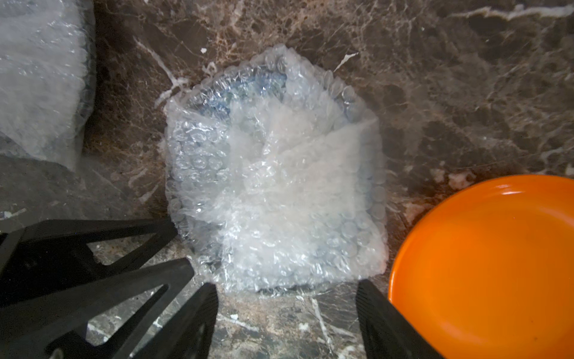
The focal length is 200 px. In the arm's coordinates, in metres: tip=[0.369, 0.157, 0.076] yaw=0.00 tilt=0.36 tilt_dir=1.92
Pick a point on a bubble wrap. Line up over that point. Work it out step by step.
Bubble wrap: pixel (276, 190)
Where the gripper would land: (292, 262)
Error right in the picture ≈ -0.011 m
Error up in the picture ≈ 0.040 m
Picture right, in the arm's axes = (cos(yaw), sin(yaw)) = (cos(0.00), sin(0.00)) = (1.000, 0.000)
Picture up, in the arm's axes = (-sin(yaw), cos(yaw)) = (0.000, 1.000)
Move = error right × picture right + error up × picture up = -0.011 × (1.000, 0.000) + 0.040 × (0.000, 1.000) = (-0.011, 0.040) m
New position = tip + move = (0.369, 0.157) + (-0.011, 0.040) = (0.358, 0.197) m
Distance to move = √((-0.011)² + 0.040²) = 0.041 m
Lined up before the move (within 0.02 m)? 0.041 ≥ 0.02, so no
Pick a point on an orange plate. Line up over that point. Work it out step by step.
Orange plate: pixel (481, 288)
Where the gripper would land: (292, 262)
Error right in the picture ≈ 0.135 m
Error up in the picture ≈ -0.030 m
Picture right, in the arm's axes = (cos(yaw), sin(yaw)) = (cos(0.00), sin(0.00)) = (1.000, 0.000)
Picture up, in the arm's axes = (-sin(yaw), cos(yaw)) = (0.000, 1.000)
Move = error right × picture right + error up × picture up = 0.135 × (1.000, 0.000) + (-0.030) × (0.000, 1.000) = (0.135, -0.030) m
New position = tip + move = (0.369, 0.157) + (0.135, -0.030) = (0.504, 0.127) m
Distance to move = √(0.135² + (-0.030)²) = 0.138 m
Lined up before the move (within 0.02 m)? 0.138 ≥ 0.02, so no
